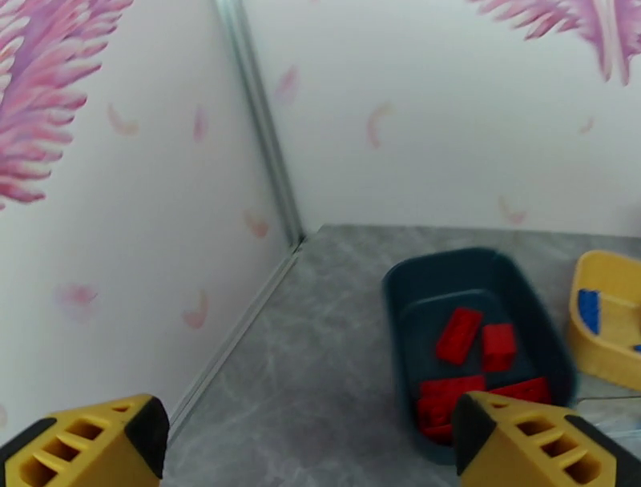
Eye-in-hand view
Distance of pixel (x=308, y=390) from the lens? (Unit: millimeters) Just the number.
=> 342
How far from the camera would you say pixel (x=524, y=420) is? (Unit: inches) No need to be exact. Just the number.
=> 3
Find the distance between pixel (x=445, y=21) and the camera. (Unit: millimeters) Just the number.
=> 357
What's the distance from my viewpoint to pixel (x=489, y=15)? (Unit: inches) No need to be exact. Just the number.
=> 13
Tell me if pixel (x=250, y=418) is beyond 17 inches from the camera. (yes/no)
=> No.
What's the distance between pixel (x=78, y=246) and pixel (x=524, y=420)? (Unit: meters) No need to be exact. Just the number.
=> 0.38
